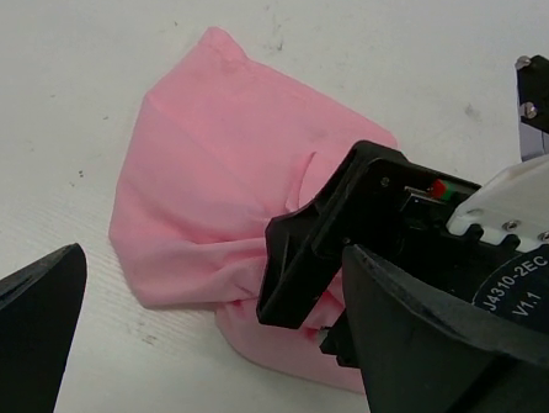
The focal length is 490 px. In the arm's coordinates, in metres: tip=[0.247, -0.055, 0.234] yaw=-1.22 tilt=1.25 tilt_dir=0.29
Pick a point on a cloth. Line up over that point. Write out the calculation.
Cloth: at (235, 144)
Spot straight below the gripper: (166, 326)
Offset right in the picture ≈ 0.048 m
Offset up in the picture ≈ 0.148 m
Picture right, in the arm's axes = (cos(yaw), sin(yaw)) = (cos(-1.22), sin(-1.22)) = (0.344, -0.939)
Picture up, in the arm's axes = (-sin(yaw), cos(yaw)) = (0.939, 0.344)
Move = offset right × picture right + offset up × picture up = 0.048 × (0.344, -0.939) + 0.148 × (0.939, 0.344) = (0.155, 0.006) m
Goal = tip + move = (0.247, -0.055) + (0.155, 0.006) = (0.402, -0.049) m
Length of the move = √(0.155² + 0.006²) = 0.155 m
Already lined up (within 0.02 m)? 0.155 ≥ 0.02, so no
